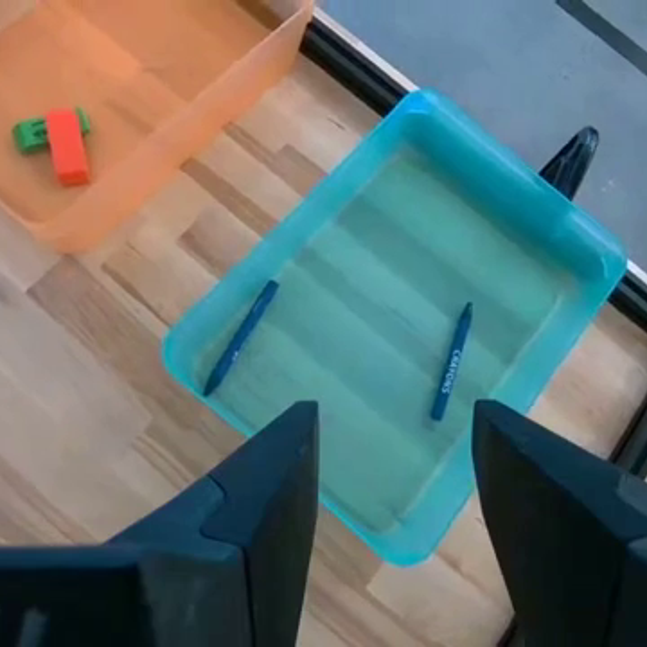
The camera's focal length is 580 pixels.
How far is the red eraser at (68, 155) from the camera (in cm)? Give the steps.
True span: about 5.2 cm
Endpoints: (59, 109), (74, 183)
Span in pixels = sqrt((74 - 59)^2 + (183 - 109)^2) = 76 px
Depth = focal length * true span / span in pixels = 580 * 5.2 / 76 = 39.7 cm
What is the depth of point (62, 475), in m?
0.35
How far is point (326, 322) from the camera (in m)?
0.41
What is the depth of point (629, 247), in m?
1.51
